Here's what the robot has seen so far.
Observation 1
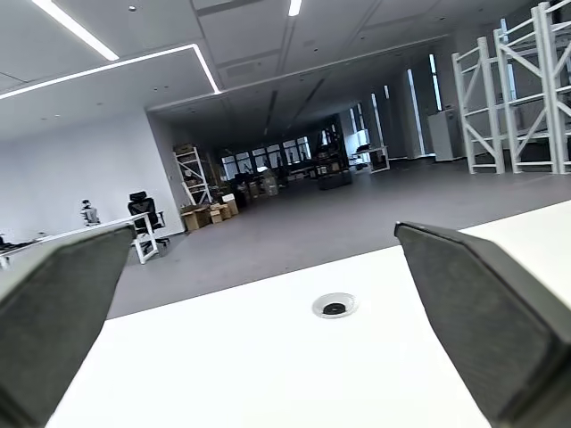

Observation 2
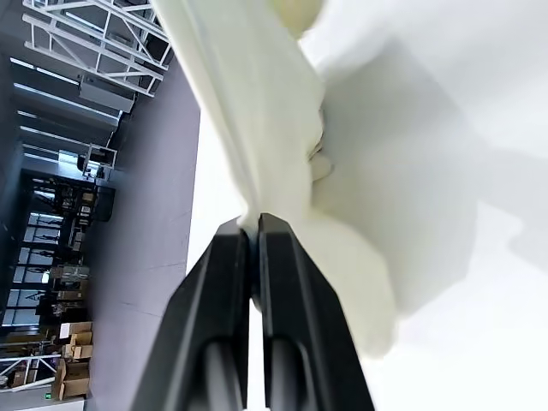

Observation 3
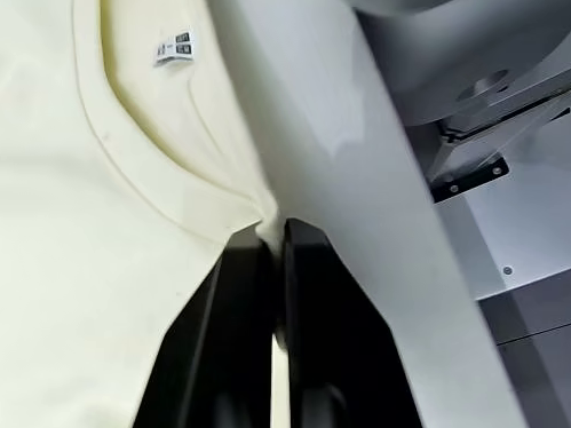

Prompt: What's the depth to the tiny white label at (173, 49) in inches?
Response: 5.0 in

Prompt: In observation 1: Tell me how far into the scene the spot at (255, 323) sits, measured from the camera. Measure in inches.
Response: 15.7 in

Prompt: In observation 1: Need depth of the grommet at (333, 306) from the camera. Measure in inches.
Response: 15.4 in

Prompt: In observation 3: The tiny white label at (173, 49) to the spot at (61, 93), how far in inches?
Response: 2.3 in

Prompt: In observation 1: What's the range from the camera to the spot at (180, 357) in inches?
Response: 14.2 in

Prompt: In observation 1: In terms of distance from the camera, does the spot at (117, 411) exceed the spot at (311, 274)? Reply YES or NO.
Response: NO

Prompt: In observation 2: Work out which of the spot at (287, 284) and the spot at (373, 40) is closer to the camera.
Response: The spot at (287, 284)

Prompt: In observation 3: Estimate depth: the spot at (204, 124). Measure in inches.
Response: 4.7 in

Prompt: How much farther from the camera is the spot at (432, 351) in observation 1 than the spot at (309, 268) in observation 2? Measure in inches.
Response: 7.8 in

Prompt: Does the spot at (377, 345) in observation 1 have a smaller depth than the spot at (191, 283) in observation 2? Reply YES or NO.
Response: NO

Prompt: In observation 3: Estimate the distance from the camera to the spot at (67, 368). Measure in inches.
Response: 5.4 in

